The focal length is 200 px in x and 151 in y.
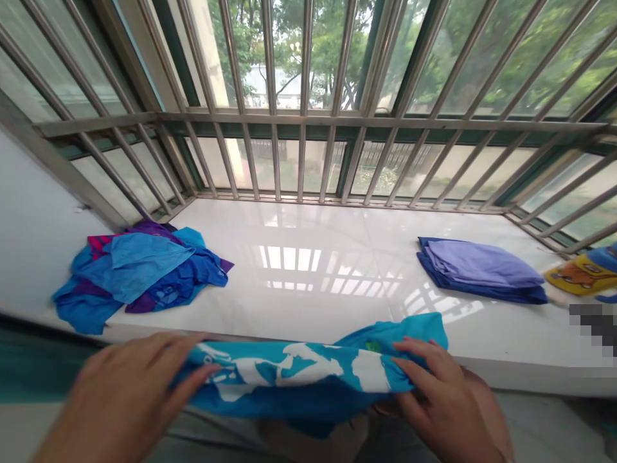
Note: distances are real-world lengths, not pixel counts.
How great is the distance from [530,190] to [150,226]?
150.2cm

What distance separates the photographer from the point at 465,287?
0.56 meters

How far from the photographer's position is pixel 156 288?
475 millimetres

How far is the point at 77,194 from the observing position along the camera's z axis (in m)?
0.47

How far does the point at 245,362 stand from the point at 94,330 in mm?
487

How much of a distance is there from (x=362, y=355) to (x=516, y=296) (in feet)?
1.73

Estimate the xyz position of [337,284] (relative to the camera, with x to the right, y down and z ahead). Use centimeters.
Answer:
(27.3, 67.1, 198.0)

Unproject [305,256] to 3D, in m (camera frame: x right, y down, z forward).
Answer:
(-0.021, 0.214, 1.339)

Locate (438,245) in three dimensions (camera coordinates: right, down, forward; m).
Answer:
(0.420, 0.060, 0.676)

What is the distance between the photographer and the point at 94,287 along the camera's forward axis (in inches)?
18.28

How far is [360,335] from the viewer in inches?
17.29

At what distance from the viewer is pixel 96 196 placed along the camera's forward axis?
0.50m

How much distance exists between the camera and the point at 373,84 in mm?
543

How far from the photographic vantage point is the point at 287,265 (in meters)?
1.49

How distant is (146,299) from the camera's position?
468 millimetres
